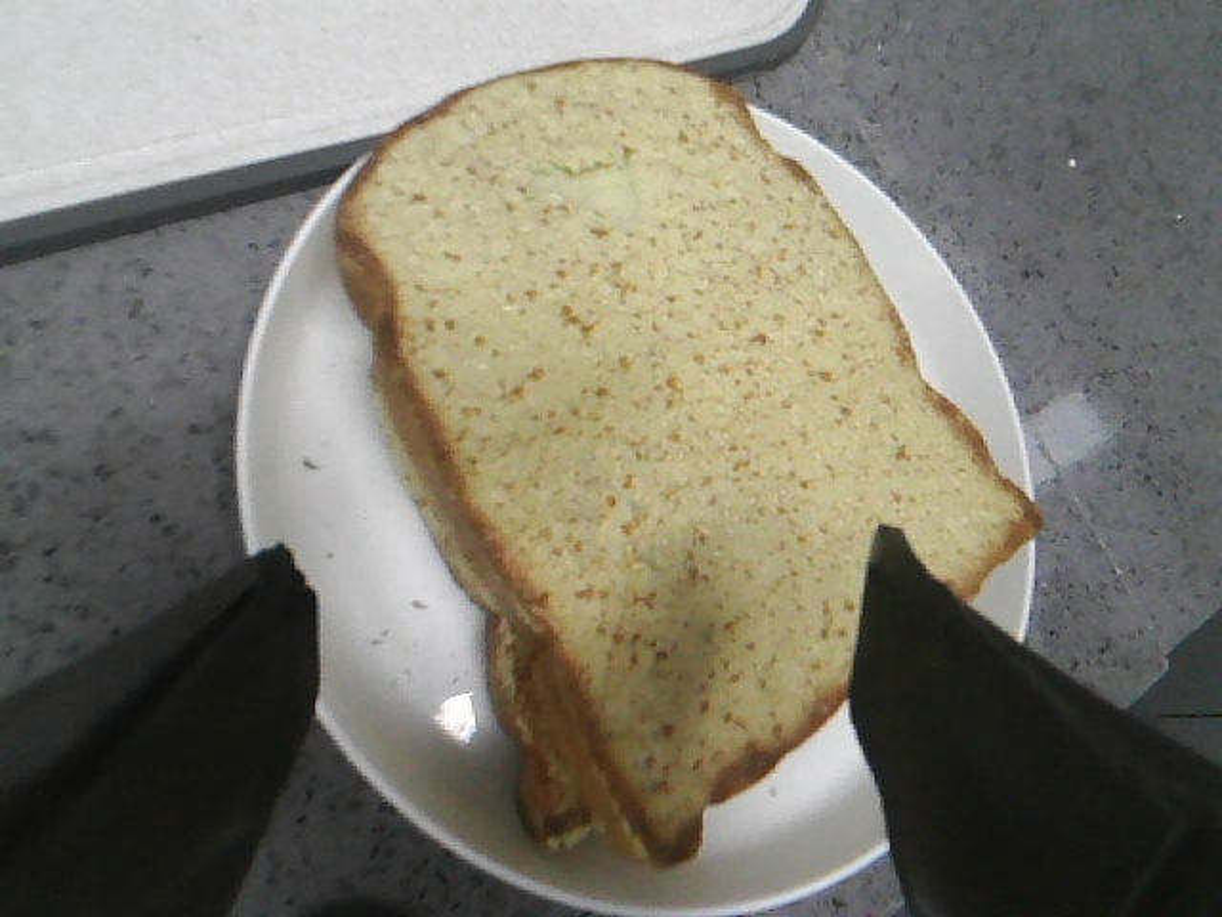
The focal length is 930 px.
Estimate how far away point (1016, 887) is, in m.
0.080
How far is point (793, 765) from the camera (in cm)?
20.4
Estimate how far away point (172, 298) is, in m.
0.194
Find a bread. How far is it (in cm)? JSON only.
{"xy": [659, 400], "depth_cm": 18.0}
